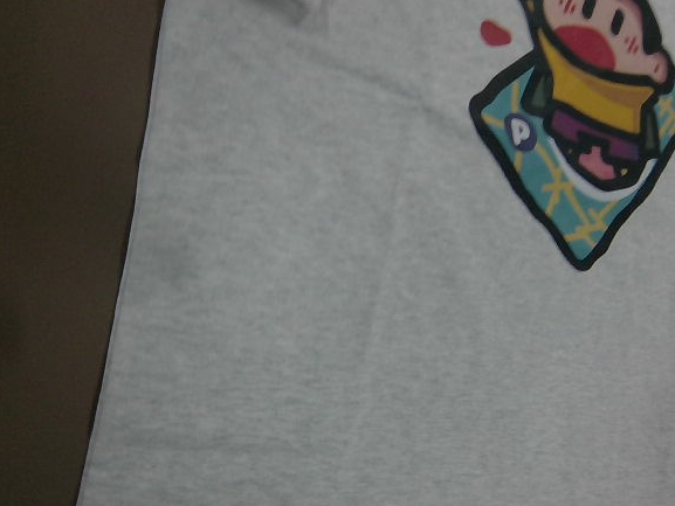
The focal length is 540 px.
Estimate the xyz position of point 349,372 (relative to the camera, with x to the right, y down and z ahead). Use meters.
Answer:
(0.005, 0.053, 0.239)

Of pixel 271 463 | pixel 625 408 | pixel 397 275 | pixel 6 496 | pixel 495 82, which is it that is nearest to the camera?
pixel 6 496

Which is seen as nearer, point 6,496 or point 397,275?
point 6,496

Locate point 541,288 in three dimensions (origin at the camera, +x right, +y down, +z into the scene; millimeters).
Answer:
(107, 18, 285)

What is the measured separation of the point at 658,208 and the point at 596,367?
10.2cm

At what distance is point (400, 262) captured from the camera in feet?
0.813

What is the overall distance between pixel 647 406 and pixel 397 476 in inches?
6.81

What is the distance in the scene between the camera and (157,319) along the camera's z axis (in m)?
0.207

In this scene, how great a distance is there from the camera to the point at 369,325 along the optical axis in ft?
0.794

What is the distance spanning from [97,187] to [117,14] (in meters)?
0.064

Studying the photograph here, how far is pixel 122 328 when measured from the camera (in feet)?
0.662

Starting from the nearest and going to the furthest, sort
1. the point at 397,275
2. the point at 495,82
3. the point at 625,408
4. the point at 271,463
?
1. the point at 271,463
2. the point at 397,275
3. the point at 495,82
4. the point at 625,408

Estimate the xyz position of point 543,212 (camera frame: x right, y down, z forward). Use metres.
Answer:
(0.108, -0.021, 0.284)

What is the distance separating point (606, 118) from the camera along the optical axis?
0.302 metres

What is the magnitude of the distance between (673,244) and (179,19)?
11.80 inches

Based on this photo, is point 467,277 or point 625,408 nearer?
point 467,277

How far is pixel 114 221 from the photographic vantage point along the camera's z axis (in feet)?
0.655

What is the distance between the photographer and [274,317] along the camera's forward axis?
0.225m

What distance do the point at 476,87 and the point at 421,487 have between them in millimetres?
195

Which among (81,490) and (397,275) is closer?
(81,490)

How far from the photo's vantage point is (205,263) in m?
0.213

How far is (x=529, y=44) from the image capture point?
0.913ft
